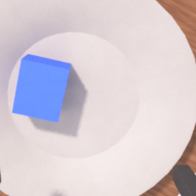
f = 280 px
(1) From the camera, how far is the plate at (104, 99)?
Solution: 191mm
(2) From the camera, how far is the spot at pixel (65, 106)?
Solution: 191mm
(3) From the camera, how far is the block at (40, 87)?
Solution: 165mm
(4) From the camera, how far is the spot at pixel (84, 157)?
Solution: 203mm
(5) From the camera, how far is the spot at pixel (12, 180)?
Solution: 193mm
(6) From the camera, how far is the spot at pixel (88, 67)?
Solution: 184mm
